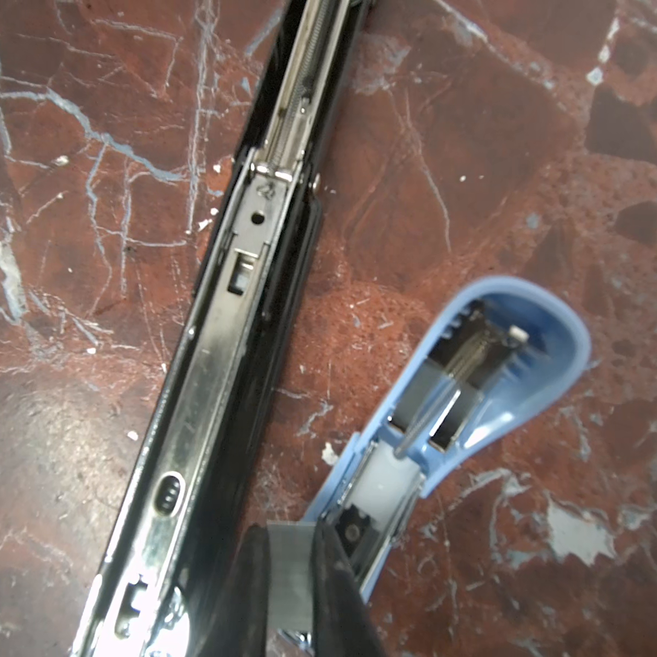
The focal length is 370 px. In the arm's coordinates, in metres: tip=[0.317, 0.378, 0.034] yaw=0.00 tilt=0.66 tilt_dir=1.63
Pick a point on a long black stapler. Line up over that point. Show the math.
Long black stapler: pixel (218, 353)
Going straight down, the gripper lands at: (281, 542)
Error right in the picture: about -0.016 m
Error up in the picture: about 0.045 m
Picture right, in the arm's axes = (cos(yaw), sin(yaw)) = (cos(0.00), sin(0.00)) = (1.000, 0.000)
Picture up, in the arm's axes = (-sin(yaw), cos(yaw)) = (0.000, 1.000)
Move = error right * picture right + error up * picture up = -0.016 * (1.000, 0.000) + 0.045 * (0.000, 1.000) = (-0.016, 0.045) m
Target = tip + move = (0.317, 0.378) + (-0.016, 0.045) = (0.301, 0.423) m
Distance to move = sqrt((-0.016)^2 + 0.045^2) = 0.048 m
Lined up before the move (within 0.02 m)? 0.048 >= 0.02, so no
